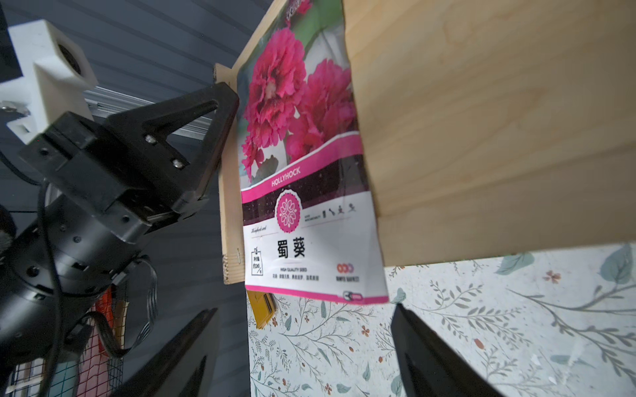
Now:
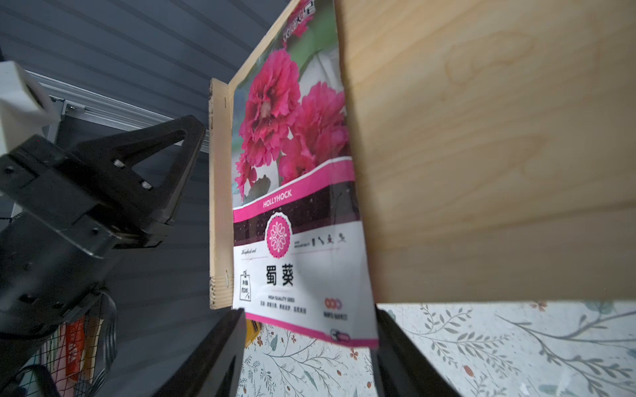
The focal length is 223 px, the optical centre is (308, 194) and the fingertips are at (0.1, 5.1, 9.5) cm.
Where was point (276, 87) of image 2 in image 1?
[280, 67]
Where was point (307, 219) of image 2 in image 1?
[317, 193]
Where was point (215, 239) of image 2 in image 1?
[226, 219]
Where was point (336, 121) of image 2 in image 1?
[343, 98]
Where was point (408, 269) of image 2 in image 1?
[411, 231]
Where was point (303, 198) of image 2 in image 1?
[312, 174]
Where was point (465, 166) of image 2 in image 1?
[464, 125]
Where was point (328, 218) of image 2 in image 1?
[338, 191]
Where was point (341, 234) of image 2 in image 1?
[351, 204]
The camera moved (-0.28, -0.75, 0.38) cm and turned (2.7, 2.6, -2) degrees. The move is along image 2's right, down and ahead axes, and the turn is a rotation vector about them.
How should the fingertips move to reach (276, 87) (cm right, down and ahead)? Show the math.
Same point in image 1: (280, 67)
Lens distortion: small
With the camera's turn undone = (280, 67) rotated by (-2.7, -2.6, 2) degrees = (275, 79)
Disparity in y = 79 − 87 = -8 px, too small to triangulate
Estimated depth ≈ 14.9 cm
Right of the camera ≈ -2.1 cm
Down from the camera ≈ -6.7 cm
Offset = (right, down, depth) − fingertips = (-2.1, -6.7, 14.9) − (0.1, 5.1, 9.5) = (-2.2, -11.8, 5.4) cm
Would closing now pinch that exact spot? no
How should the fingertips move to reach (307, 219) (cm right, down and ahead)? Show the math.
Same point in image 1: (317, 193)
Lens distortion: small, but non-square pixels can throw off triangulation
Estimated depth ≈ 11.3 cm
Right of the camera = (x − centre x) × depth ÷ focal length = (307 − 308) × 11.3 ÷ 223 = -0.1 cm
Down from the camera = (y − centre y) × depth ÷ focal length = (219 − 194) × 11.3 ÷ 223 = 1.3 cm
Offset = (right, down, depth) − fingertips = (-0.1, 1.3, 11.3) − (0.1, 5.1, 9.5) = (-0.2, -3.8, 1.8) cm
Would closing now pinch that exact spot? no
